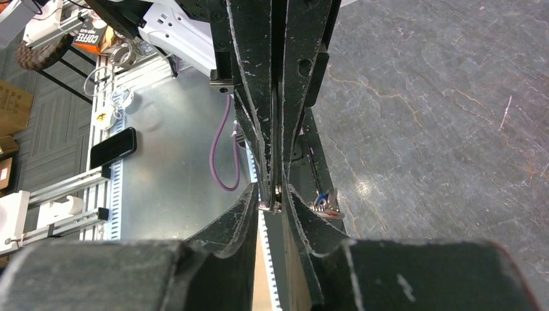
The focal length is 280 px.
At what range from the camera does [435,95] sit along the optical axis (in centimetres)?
51.6

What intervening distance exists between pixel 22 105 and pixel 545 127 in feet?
10.709

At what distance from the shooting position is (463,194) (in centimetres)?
44.8

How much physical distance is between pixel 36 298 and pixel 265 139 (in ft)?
0.419

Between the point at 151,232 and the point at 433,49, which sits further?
the point at 151,232

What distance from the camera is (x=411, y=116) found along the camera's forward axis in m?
0.518

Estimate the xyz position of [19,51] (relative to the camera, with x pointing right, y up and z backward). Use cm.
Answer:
(-127.8, 52.5, -139.1)

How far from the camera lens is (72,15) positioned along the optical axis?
3.306 ft

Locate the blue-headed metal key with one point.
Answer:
(321, 198)

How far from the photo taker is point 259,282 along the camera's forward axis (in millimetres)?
503

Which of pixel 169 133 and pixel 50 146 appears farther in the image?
pixel 50 146

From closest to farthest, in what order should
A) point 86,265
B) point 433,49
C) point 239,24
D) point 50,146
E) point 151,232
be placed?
point 86,265 → point 239,24 → point 433,49 → point 151,232 → point 50,146

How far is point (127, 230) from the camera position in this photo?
2.089 feet

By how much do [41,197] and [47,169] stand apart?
5.458ft

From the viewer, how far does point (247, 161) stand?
59.8 centimetres

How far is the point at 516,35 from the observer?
1.659 feet

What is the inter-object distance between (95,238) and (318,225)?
0.740 metres

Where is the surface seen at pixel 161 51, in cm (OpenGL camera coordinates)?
(-29.8, 27.9, -74.0)
